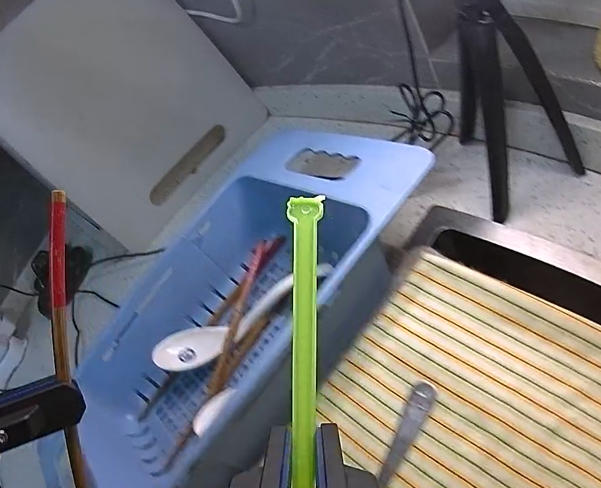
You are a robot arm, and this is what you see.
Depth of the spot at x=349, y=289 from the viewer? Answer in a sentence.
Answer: The distance between the camera and the spot at x=349, y=289 comes out to 26 cm.
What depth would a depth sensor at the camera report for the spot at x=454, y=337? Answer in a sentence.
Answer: Relative to the camera, the spot at x=454, y=337 sits at a depth of 23 cm.
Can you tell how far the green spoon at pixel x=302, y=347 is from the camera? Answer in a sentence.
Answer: The depth of the green spoon at pixel x=302, y=347 is 12 cm.
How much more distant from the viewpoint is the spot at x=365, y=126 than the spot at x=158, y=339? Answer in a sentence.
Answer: Measured from the camera, the spot at x=365, y=126 sits behind the spot at x=158, y=339 by 12 cm.
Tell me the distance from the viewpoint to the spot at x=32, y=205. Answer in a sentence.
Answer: Relative to the camera, the spot at x=32, y=205 sits at a depth of 66 cm.
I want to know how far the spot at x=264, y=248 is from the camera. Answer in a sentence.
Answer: As far as I can tell, the spot at x=264, y=248 is 38 cm from the camera.
